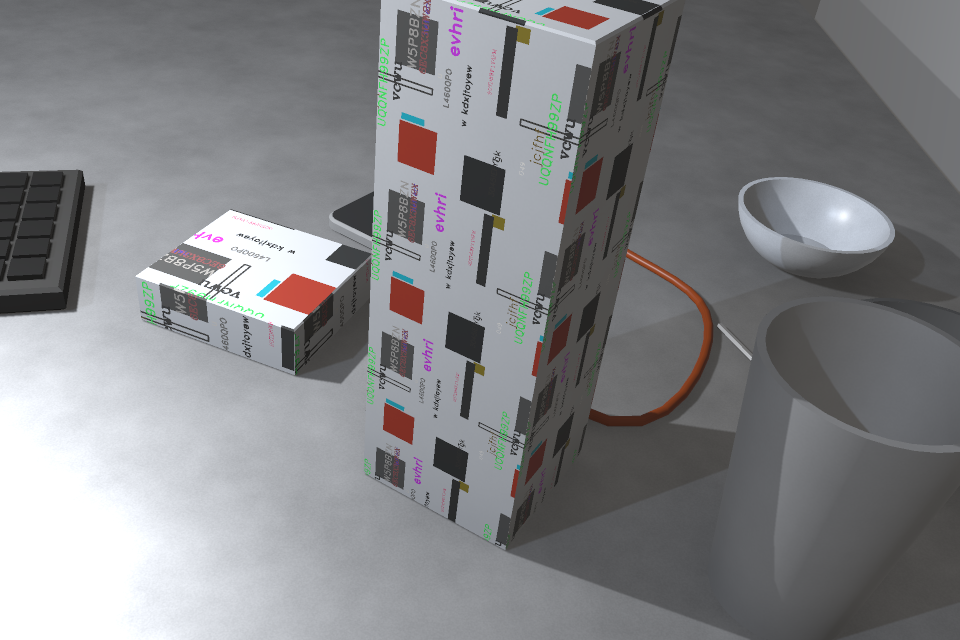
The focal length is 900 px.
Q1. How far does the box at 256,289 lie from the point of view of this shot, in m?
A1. 0.437

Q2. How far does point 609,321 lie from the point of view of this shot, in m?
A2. 0.361

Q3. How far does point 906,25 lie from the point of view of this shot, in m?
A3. 1.525

